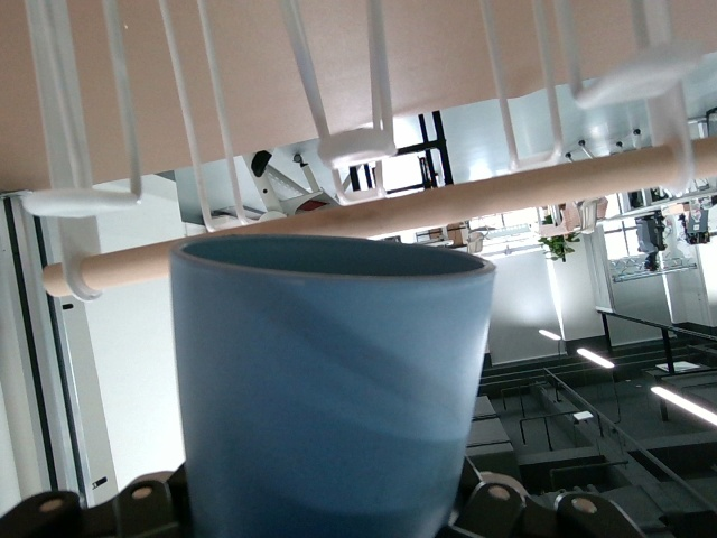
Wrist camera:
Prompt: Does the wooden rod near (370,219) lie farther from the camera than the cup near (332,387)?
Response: Yep.

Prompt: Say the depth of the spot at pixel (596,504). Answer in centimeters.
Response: I'd say 10.0 cm.

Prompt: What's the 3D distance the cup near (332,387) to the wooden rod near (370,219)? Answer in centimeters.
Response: Approximately 8.5 cm.

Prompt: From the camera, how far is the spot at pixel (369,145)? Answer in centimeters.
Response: About 10.8 cm from the camera.

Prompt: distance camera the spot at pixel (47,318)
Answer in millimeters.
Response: The camera is 578 mm from the spot at pixel (47,318).

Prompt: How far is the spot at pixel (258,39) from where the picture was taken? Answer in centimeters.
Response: Roughly 31.3 cm.

